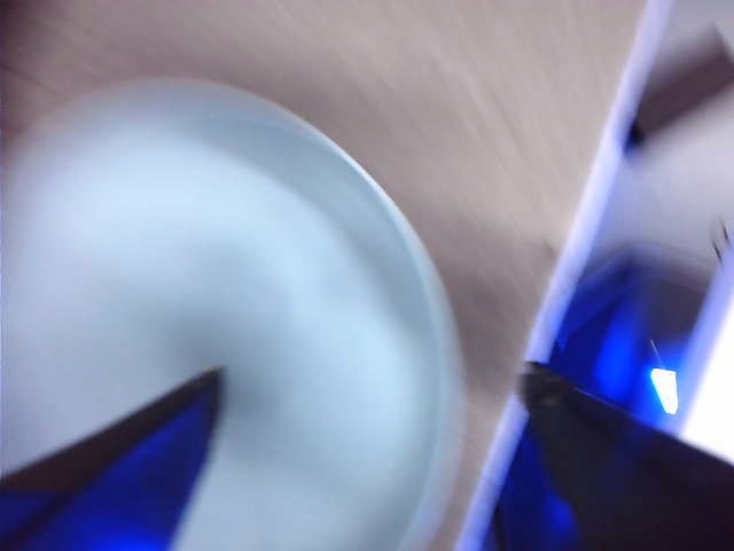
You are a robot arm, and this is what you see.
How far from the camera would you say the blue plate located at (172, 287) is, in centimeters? 21.6cm.
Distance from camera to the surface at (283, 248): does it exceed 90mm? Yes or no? Yes.
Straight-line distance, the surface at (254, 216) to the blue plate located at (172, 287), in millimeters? 45mm.
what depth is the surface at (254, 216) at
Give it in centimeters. 21.2cm.
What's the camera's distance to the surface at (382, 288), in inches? 7.8in.
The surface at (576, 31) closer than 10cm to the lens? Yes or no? No.
